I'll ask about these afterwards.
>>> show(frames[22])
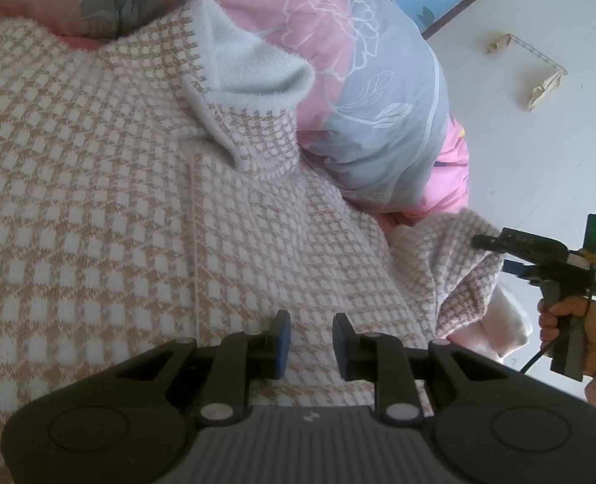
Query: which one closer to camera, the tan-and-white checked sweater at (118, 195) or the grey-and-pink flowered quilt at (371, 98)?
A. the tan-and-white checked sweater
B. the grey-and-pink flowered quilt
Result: A.
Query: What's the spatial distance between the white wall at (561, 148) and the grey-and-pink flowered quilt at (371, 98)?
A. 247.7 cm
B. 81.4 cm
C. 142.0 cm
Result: C.
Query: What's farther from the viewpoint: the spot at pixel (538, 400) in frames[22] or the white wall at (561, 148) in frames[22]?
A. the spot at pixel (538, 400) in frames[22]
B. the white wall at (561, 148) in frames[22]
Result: B.
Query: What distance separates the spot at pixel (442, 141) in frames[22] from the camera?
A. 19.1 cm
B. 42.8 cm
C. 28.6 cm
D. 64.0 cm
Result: B.
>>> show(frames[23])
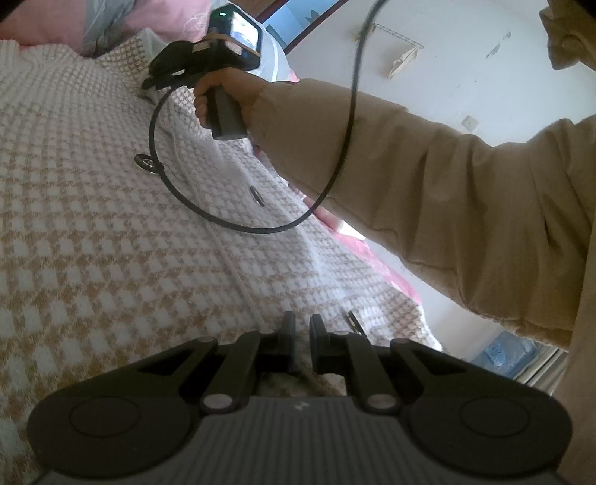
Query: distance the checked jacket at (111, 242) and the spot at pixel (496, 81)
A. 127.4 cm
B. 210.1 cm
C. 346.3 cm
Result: B.
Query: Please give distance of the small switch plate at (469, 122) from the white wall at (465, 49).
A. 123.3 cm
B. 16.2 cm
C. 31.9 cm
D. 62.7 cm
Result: D.
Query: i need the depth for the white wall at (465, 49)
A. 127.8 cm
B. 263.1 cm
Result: A.
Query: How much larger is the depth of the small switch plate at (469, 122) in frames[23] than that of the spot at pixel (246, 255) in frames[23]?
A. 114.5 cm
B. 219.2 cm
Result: A.
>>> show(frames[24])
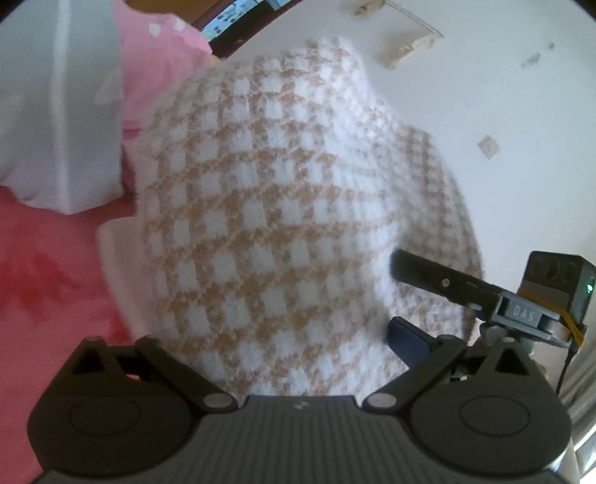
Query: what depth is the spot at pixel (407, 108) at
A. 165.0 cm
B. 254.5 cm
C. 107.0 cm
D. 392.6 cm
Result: C.
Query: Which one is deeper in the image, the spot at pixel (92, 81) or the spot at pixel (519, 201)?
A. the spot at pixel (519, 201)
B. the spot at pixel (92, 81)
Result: A.
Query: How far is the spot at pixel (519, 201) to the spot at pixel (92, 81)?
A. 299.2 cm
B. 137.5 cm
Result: B.
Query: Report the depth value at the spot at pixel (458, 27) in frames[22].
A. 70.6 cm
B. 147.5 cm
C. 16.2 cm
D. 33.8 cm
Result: B.
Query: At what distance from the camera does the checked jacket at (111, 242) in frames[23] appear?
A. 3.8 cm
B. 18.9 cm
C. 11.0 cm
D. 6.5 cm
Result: C.
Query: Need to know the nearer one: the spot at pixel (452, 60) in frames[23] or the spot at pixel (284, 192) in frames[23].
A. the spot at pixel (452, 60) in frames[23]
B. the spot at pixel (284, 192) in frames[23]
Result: B.
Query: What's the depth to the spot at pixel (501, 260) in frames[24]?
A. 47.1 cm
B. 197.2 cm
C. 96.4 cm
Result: C.
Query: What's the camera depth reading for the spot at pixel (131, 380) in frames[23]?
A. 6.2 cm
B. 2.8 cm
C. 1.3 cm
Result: A.
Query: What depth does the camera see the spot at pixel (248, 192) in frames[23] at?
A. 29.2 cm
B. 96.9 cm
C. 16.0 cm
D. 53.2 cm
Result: A.
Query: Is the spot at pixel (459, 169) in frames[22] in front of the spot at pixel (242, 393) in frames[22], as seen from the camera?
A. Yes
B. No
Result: B.
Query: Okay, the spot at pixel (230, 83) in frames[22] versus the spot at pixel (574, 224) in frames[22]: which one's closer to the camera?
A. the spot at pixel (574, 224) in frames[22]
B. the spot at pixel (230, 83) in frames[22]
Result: B.
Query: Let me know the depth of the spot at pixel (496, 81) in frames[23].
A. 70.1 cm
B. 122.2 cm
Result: B.
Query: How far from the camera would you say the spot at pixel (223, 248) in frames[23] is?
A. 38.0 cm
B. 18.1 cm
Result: B.
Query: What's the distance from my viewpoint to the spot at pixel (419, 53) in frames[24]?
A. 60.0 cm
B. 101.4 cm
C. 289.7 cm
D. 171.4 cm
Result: B.
